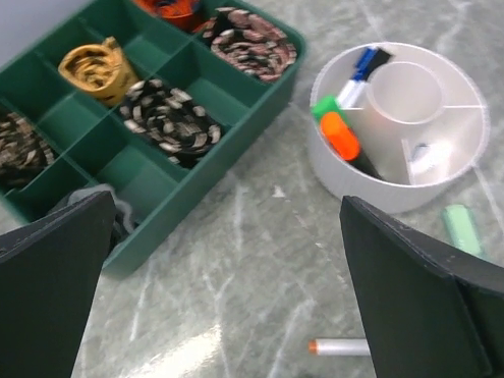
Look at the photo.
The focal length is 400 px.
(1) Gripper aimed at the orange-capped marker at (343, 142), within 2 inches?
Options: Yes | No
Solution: No
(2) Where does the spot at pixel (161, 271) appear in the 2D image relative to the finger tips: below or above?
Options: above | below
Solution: below
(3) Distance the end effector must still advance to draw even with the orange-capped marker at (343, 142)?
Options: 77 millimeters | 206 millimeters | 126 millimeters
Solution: 126 millimeters
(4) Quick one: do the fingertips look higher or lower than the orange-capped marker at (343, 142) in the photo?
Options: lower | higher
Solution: lower
